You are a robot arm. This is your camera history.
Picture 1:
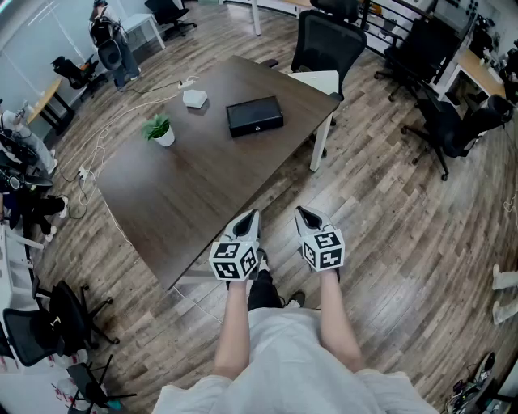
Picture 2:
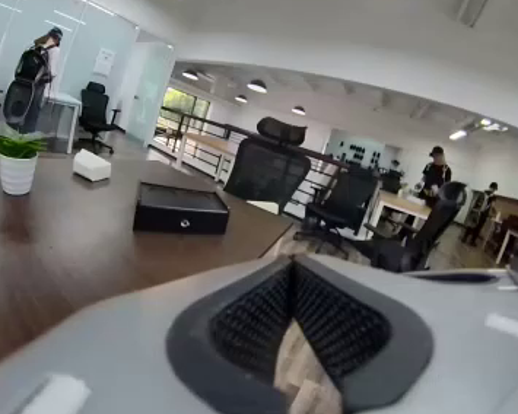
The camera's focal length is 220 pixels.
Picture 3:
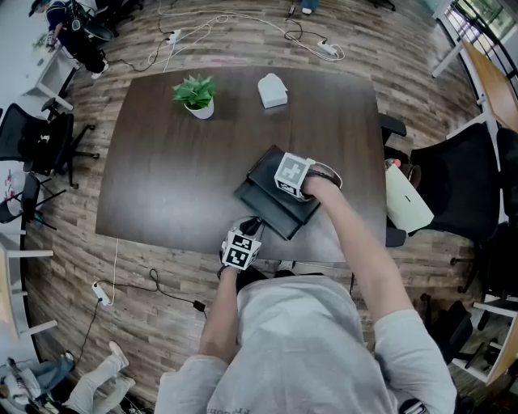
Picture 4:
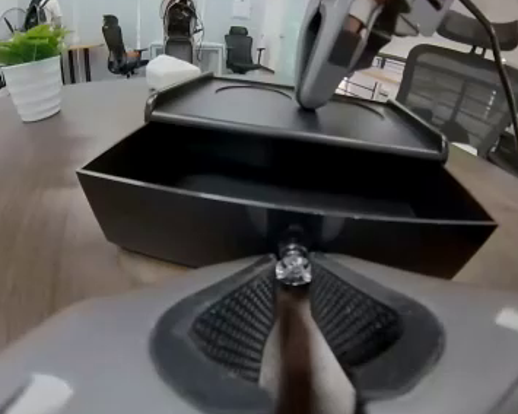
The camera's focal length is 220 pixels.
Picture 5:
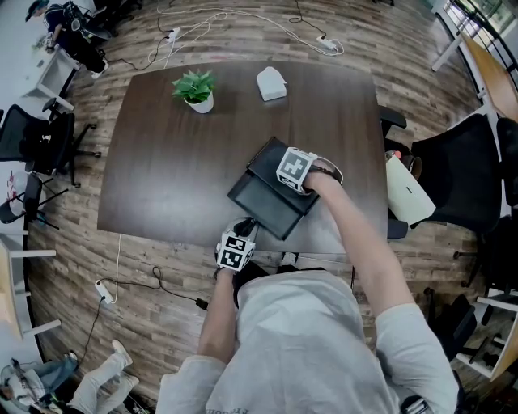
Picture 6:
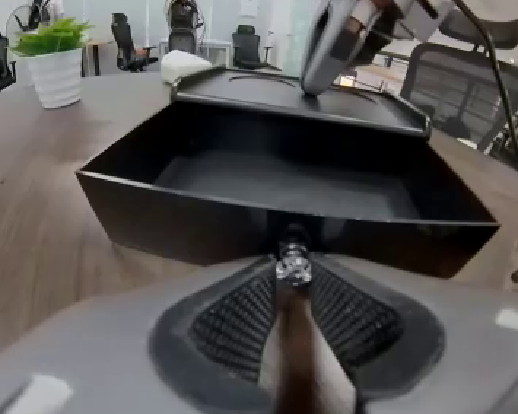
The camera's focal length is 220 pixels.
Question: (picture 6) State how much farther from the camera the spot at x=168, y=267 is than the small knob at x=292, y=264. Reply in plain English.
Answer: Close to 0.03 m.

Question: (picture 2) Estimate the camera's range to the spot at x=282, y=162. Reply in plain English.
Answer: Depth: 1.34 m.

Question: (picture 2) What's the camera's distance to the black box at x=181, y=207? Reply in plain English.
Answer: 0.56 m, roughly.

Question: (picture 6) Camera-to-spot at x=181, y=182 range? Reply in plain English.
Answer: Looks like 0.18 m.

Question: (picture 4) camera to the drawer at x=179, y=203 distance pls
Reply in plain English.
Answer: Looks like 0.12 m.

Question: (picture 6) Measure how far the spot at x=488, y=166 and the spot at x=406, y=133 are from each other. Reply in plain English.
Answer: It comes to 0.28 m.

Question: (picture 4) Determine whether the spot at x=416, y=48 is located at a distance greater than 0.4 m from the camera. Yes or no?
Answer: yes

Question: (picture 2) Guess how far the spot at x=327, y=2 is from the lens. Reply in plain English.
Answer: Somewhere near 2.23 m.

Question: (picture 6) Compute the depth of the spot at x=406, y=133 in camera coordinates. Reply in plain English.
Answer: Around 0.16 m.

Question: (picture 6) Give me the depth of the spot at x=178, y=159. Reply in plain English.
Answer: It's 0.21 m away.

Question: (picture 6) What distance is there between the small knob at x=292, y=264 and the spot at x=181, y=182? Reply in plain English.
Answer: Best guess: 0.12 m.

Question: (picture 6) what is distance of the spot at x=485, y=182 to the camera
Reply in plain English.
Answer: Approximately 0.22 m.

